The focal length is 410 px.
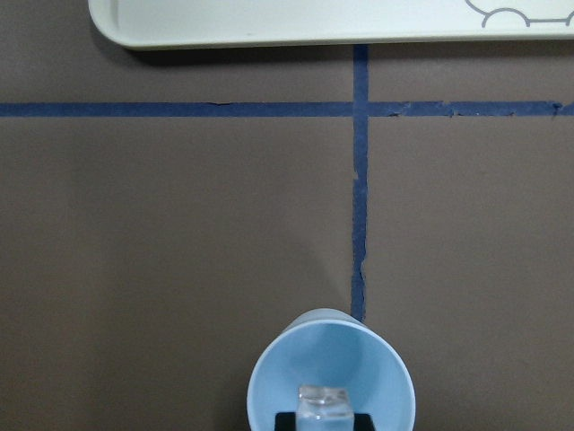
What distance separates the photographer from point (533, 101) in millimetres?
271

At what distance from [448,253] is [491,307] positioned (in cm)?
4.4

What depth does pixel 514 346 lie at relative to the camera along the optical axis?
26.6 centimetres

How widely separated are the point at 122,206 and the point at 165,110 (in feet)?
0.234

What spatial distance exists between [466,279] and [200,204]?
0.599ft

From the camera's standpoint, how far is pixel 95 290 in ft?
0.927

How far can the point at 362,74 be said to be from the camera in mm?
277

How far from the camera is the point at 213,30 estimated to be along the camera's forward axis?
283 mm

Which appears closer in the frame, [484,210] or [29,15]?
[484,210]

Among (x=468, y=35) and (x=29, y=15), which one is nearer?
(x=468, y=35)

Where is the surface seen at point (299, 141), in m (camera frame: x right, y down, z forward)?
(0.007, -0.049, 0.278)

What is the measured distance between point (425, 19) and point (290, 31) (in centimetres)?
9.0

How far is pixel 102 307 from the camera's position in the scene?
282 millimetres

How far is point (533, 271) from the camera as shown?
0.877 ft

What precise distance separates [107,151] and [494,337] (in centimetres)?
28.6

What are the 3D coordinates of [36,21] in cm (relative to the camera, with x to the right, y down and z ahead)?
(-17.8, -13.7, 29.2)

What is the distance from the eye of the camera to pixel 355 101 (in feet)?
0.909

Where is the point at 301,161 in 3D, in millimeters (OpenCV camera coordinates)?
(9, -35, 278)

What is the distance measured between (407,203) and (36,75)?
27.1cm

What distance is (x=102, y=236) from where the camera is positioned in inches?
11.16
